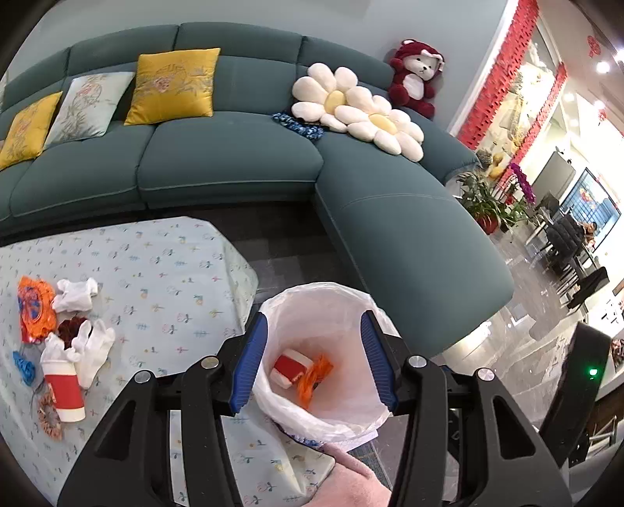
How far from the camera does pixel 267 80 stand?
3.377ft

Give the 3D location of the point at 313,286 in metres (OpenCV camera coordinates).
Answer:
(0.001, 0.055, 0.395)

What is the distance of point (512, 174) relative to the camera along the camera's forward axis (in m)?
1.809

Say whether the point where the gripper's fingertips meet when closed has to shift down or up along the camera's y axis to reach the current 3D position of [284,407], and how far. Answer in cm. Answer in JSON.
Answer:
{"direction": "down", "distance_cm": 15.4}

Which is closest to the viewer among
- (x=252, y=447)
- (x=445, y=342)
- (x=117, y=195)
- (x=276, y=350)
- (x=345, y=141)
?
(x=252, y=447)

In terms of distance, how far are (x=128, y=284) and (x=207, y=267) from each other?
5.99 inches

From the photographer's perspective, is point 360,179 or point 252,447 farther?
point 360,179

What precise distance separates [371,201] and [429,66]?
1391mm

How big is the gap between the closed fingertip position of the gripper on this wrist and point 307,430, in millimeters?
216

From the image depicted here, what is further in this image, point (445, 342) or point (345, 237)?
point (345, 237)

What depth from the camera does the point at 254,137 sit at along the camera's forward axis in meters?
0.836

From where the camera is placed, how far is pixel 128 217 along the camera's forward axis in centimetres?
76.7

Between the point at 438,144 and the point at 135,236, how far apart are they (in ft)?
4.933

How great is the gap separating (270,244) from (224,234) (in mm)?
211

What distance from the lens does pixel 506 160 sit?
1755 mm

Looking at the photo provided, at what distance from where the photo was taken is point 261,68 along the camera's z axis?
3.261 feet

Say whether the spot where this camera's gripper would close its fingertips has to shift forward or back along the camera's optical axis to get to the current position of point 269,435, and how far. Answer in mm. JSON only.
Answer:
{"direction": "forward", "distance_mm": 116}

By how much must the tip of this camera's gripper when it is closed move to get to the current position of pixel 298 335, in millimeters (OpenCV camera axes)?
(-31, 142, 364)

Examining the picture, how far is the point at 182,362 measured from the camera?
278mm

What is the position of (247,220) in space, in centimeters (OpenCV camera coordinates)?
(-31.2, -15.9, 111.8)

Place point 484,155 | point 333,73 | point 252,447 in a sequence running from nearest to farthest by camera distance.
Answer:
point 252,447 → point 333,73 → point 484,155

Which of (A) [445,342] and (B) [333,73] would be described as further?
(B) [333,73]

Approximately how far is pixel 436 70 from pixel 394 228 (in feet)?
4.985

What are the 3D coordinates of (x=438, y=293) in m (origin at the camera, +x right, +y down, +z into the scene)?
(0.336, 0.108, 0.573)

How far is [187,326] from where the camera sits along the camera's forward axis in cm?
31.5

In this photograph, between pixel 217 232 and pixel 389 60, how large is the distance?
1.774 meters

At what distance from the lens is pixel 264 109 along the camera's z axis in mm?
1079
